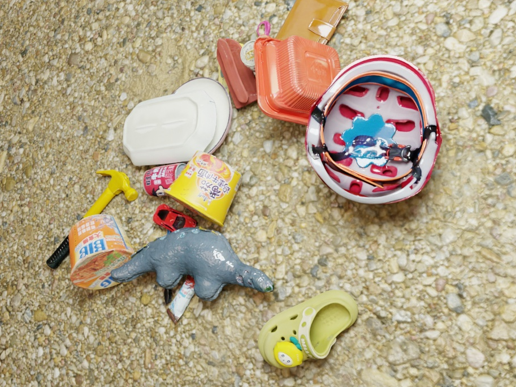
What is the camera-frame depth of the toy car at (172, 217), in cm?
111.4
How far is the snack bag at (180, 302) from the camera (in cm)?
106.7
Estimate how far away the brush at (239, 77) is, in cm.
107.5
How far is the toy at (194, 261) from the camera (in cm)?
102.7
